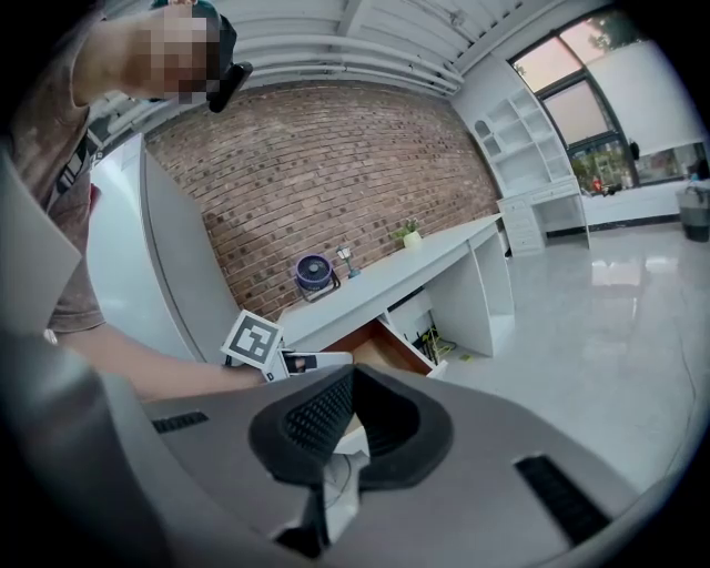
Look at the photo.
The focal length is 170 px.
**Tell me the distance from the camera to the spot at (270, 181). Use cm. Tell me briefly.**
That's 86.6 cm.

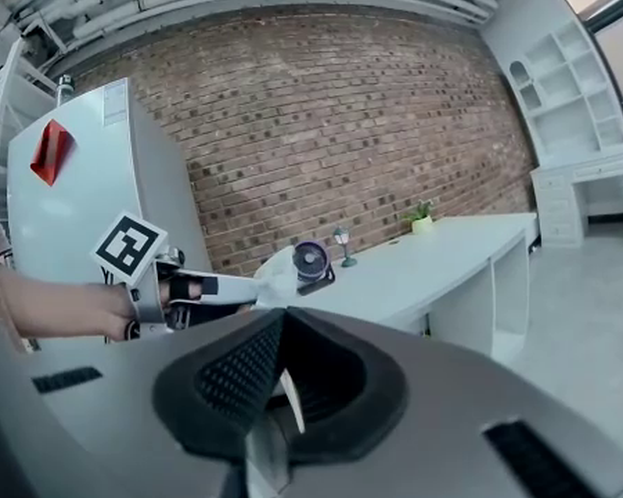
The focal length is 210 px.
**Tell me the distance from the camera to the spot at (429, 310). Use cm. Tell me briefly.**
That's 114.7 cm.

